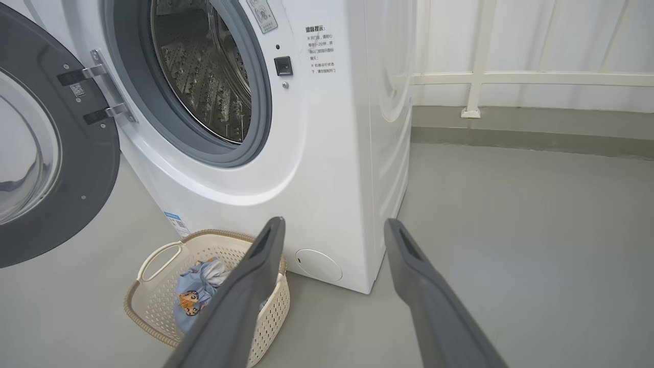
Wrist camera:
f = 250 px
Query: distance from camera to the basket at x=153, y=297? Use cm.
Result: Approx. 49.6 cm.
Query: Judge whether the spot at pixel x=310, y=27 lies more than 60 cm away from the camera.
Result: No.
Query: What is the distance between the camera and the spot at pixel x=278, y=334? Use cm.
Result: Approx. 48.4 cm.
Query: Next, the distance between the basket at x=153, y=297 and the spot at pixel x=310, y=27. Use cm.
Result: Approx. 56.3 cm.
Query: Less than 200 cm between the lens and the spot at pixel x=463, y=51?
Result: Yes.
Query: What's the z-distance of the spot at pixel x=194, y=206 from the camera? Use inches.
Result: Approx. 22.6 in.
